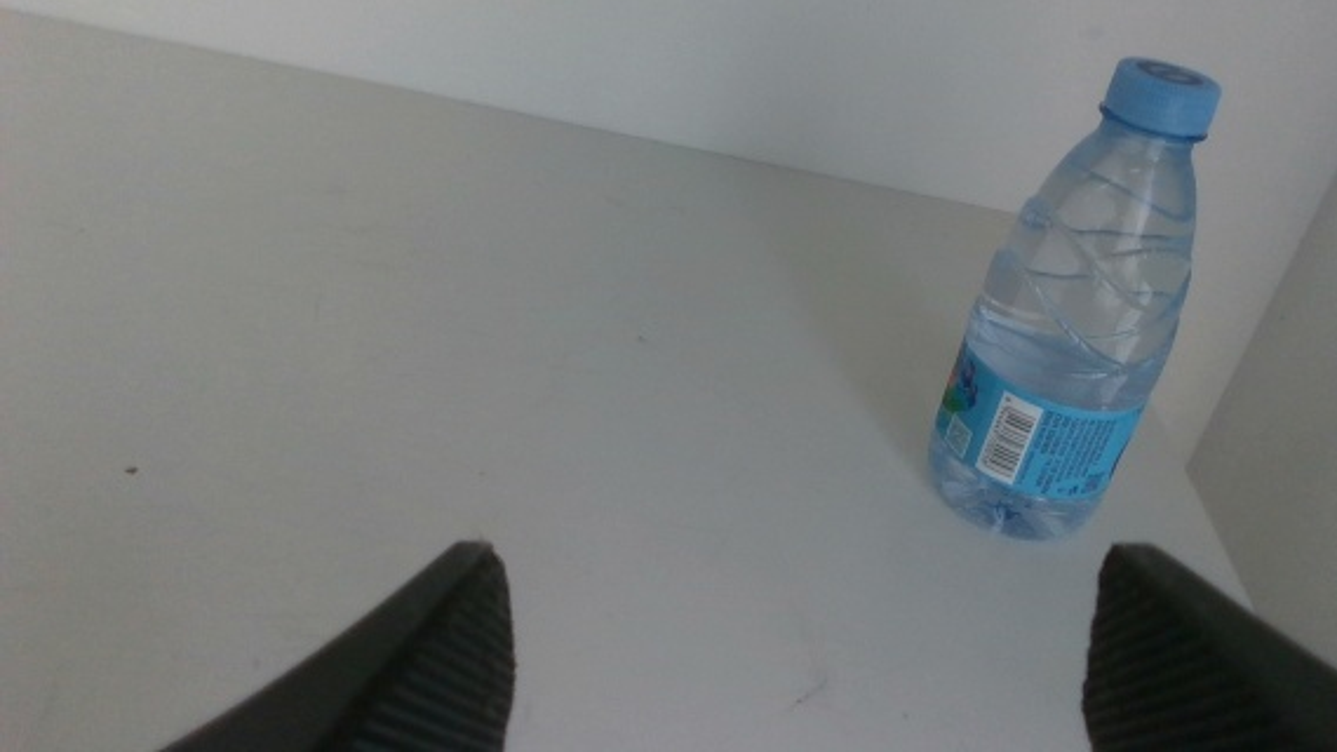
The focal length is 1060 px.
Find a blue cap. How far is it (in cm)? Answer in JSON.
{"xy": [1161, 102], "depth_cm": 31.7}
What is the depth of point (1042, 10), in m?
0.592
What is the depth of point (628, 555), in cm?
34.9
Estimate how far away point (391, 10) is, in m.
0.601
